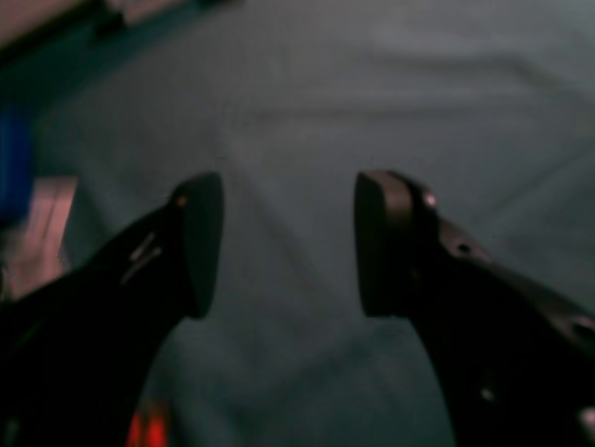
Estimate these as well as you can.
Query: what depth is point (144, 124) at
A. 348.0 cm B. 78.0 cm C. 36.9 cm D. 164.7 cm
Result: C
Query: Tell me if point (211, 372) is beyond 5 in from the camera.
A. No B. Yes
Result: B
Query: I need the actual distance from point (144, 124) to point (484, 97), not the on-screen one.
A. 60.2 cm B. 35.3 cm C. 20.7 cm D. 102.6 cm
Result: B
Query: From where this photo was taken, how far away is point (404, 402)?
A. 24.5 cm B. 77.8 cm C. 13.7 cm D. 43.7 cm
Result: A
